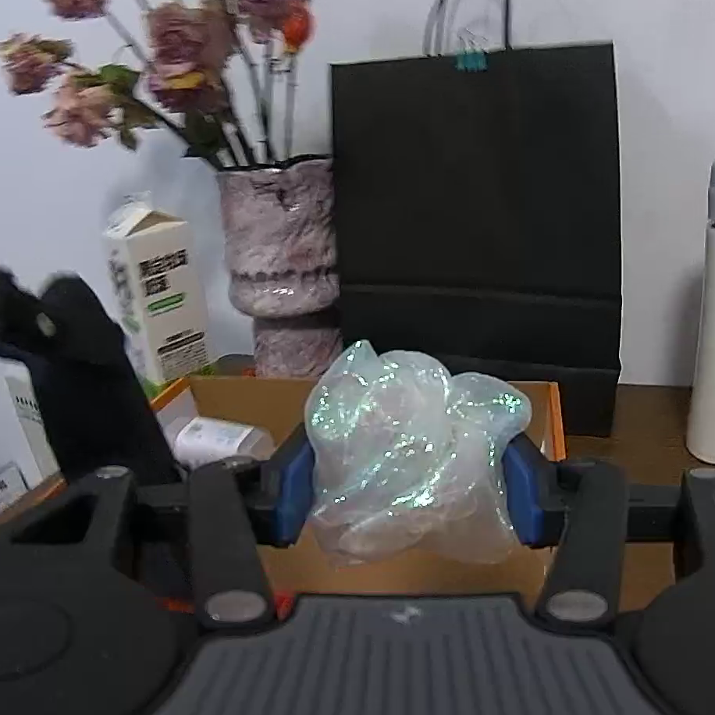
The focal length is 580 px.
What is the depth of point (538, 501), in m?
0.097
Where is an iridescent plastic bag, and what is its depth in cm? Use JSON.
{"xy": [408, 442], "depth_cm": 12.5}
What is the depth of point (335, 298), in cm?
57.3
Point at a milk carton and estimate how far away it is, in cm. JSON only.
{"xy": [161, 307], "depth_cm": 52.9}
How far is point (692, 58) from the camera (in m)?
0.457
